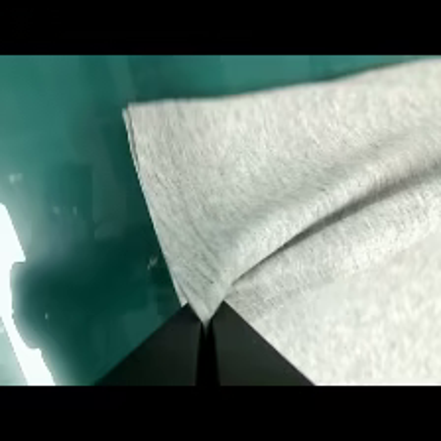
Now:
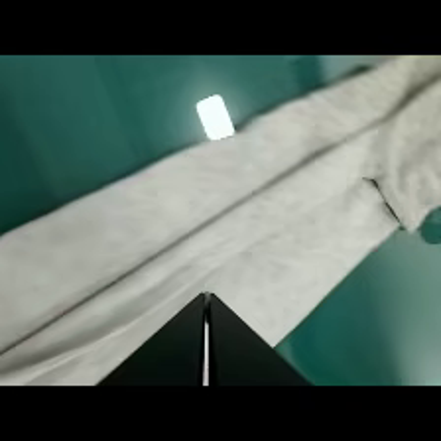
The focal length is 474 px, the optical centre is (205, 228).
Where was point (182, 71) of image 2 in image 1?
out of view
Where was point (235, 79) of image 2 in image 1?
out of view
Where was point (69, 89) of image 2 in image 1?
out of view
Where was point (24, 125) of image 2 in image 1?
out of view
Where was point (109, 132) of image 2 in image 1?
out of view
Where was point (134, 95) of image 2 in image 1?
out of view
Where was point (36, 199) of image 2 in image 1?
out of view
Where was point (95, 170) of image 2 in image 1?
out of view
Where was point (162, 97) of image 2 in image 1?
out of view
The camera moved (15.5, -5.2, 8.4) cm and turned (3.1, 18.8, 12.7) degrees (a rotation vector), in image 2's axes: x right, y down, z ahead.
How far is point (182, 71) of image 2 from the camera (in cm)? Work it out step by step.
Same point in image 1: out of view, so can't triangulate
Estimated depth ≈ 31.5 cm
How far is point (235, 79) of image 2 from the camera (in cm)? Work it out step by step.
Same point in image 1: out of view, so can't triangulate
Estimated depth ≈ 33.9 cm
